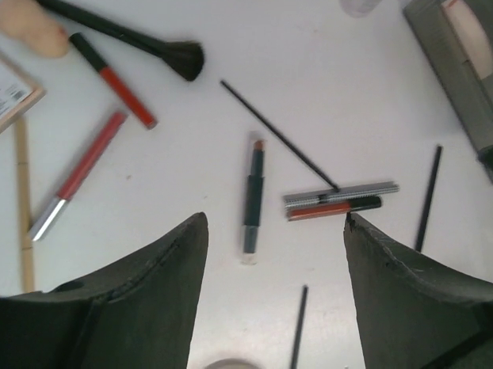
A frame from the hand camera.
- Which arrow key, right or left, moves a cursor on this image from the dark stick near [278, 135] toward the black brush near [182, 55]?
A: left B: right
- A: left
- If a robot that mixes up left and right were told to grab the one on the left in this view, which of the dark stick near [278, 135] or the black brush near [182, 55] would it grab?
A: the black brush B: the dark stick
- B: the dark stick
